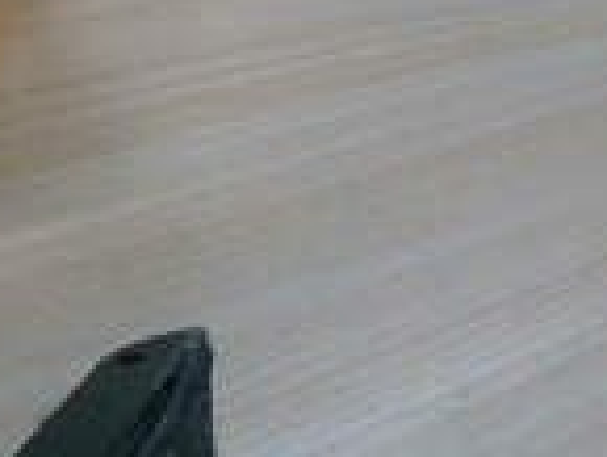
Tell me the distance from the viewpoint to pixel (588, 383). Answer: 6.4 inches
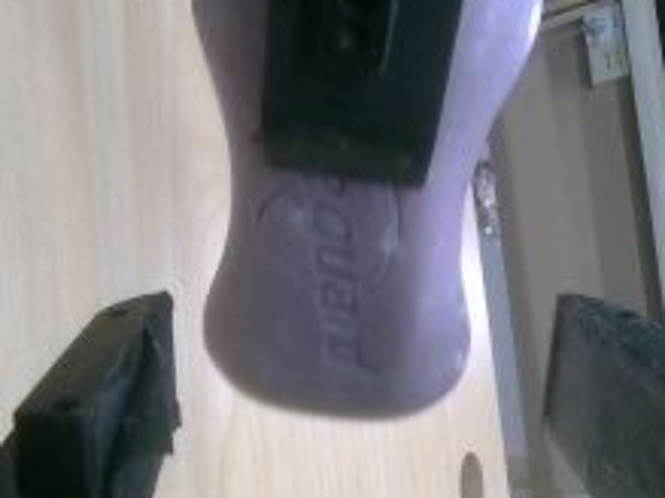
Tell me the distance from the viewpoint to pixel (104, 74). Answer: 9.4 inches
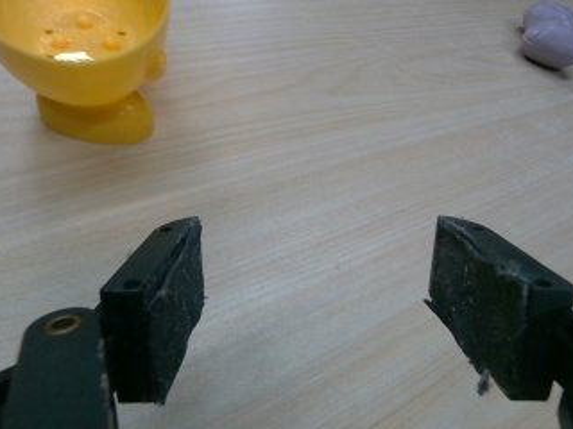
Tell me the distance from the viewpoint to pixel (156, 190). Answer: 6.7 inches
